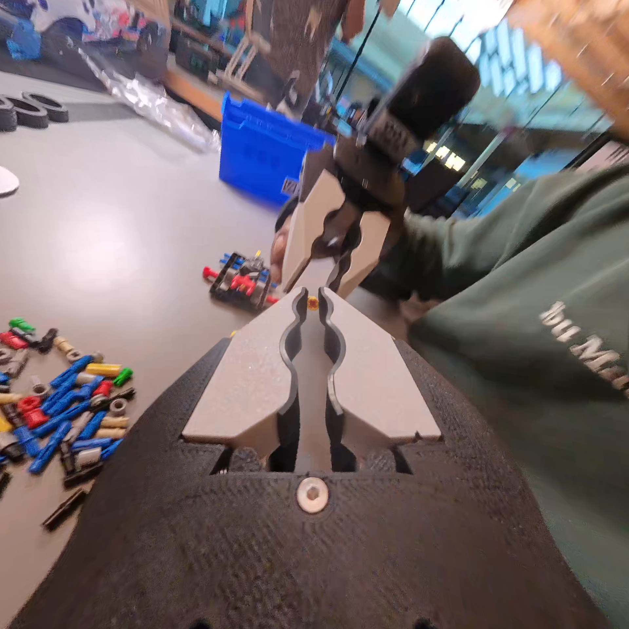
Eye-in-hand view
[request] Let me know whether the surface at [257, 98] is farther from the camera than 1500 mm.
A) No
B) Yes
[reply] A) No
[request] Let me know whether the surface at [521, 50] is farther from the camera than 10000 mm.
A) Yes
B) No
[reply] B) No
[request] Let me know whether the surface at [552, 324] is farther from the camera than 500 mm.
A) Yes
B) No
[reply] B) No
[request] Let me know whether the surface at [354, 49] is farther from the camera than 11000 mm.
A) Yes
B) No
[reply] B) No
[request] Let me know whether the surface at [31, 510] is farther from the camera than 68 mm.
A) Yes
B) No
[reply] A) Yes
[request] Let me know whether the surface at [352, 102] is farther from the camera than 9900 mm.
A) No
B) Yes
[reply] A) No
